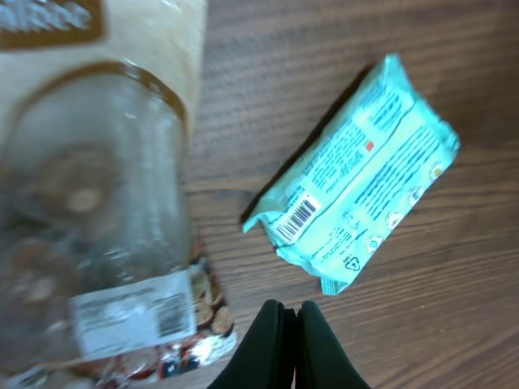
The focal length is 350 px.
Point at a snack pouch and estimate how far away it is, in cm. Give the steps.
Pixel: (330, 211)
Edge pixels: (288, 261), (423, 99)
Size in pixels = √((423 - 288)² + (261 - 99)²) = 211 px
Actual size ≈ 12.2 cm
Distance from the camera = focal length × actual size / size in pixels = 350 × 12.2 / 211 = 20.2 cm
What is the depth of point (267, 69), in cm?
19.5
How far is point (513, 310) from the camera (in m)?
0.299
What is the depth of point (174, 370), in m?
0.186
